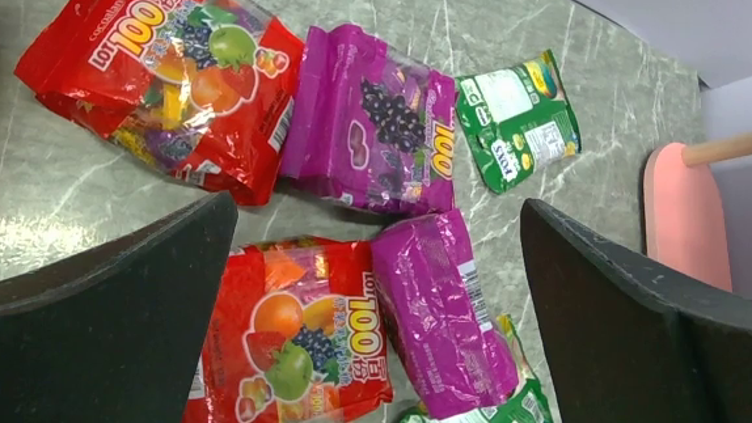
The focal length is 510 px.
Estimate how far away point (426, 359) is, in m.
0.34
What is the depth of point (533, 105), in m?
0.60
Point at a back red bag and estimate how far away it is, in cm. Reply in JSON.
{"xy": [159, 58], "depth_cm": 35.1}
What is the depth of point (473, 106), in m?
0.57
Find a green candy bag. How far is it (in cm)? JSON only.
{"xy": [518, 117], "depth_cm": 58.0}
